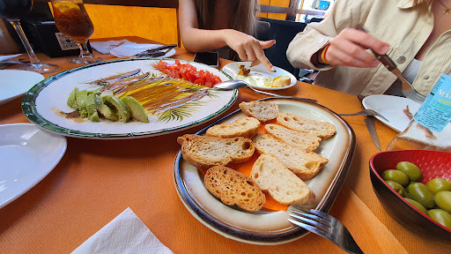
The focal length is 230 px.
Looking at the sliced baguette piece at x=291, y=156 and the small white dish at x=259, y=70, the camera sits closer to the sliced baguette piece.
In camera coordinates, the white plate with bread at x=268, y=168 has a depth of 28cm.
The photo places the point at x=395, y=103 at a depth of 45cm.
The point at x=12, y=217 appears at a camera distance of 23cm.
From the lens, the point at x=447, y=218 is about 22cm away.
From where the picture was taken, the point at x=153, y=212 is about 24cm away.
